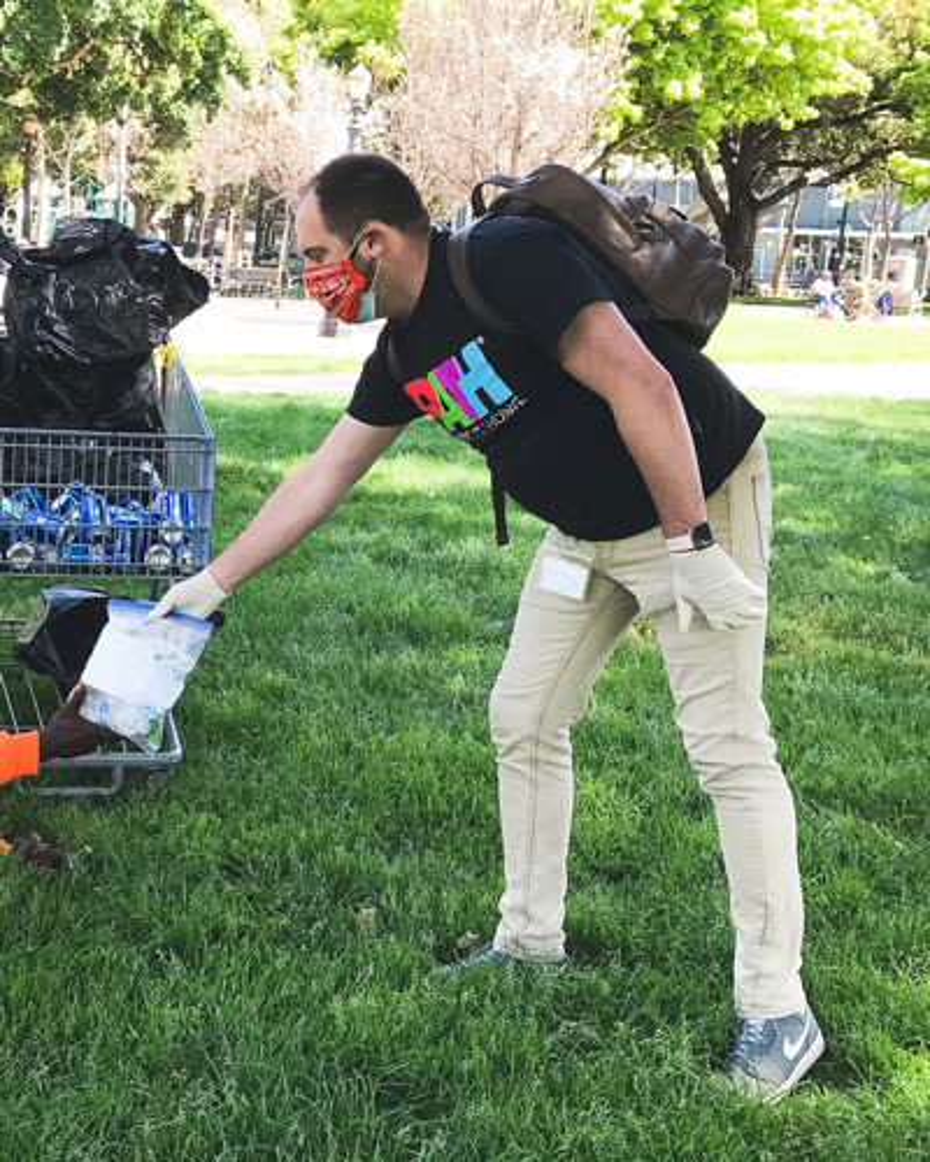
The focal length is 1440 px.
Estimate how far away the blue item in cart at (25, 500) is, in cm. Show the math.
Edges: (4, 504), (44, 497)
Actual span ~ 11.2 cm
Apparent span = sqrt((44 - 4)**2 + (504 - 497)**2) = 41 px
Depth = focal length * actual span / apparent span = 1440 * 11.2 / 41 = 393.4 cm
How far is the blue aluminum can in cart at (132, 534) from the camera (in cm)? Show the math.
Edges: (131, 501), (127, 567)
Actual span ~ 18.3 cm
Apparent span = sqrt((131 - 127)**2 + (567 - 501)**2) = 66 px
Depth = focal length * actual span / apparent span = 1440 * 18.3 / 66 = 399.3 cm
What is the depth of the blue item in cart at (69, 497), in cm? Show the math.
Edges: (77, 481), (60, 516)
Actual span ~ 10.8 cm
Apparent span = sqrt((77 - 60)**2 + (516 - 481)**2) = 39 px
Depth = focal length * actual span / apparent span = 1440 * 10.8 / 39 = 398.8 cm
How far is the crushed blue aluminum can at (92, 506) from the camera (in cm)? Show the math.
Edges: (93, 490), (96, 531)
Actual span ~ 11.2 cm
Apparent span = sqrt((96 - 93)**2 + (531 - 490)**2) = 41 px
Depth = focal length * actual span / apparent span = 1440 * 11.2 / 41 = 393.4 cm
